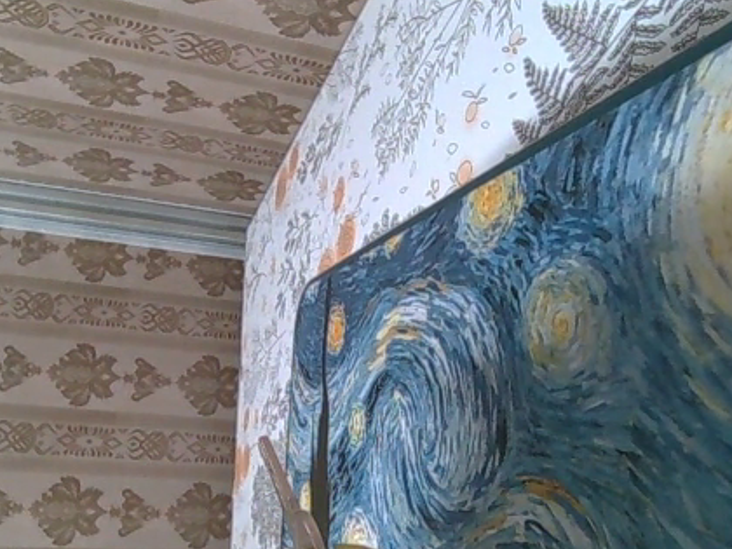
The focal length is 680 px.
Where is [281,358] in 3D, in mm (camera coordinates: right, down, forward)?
(-65, 65, 518)

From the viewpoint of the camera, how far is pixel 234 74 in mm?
564

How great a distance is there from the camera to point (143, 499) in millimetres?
688

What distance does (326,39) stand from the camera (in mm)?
526

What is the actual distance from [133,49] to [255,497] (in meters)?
0.371

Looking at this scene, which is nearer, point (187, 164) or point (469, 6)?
point (469, 6)

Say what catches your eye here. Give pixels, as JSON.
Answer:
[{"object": "thin key", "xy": [290, 501]}]

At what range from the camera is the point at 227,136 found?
65.1cm

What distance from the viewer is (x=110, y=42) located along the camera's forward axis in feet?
1.720

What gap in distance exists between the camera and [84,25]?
50.5 cm

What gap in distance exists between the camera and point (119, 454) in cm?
69.4

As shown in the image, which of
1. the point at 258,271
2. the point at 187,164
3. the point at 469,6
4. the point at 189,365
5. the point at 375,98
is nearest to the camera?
the point at 469,6

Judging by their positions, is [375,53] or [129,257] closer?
[375,53]

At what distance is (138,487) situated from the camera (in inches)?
27.15

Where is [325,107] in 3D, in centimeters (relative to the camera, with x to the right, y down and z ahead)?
(-3.0, -11.8, 49.2)

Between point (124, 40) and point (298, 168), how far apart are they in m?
0.165

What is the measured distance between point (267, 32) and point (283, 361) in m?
0.248

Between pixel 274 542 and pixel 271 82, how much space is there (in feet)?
1.204
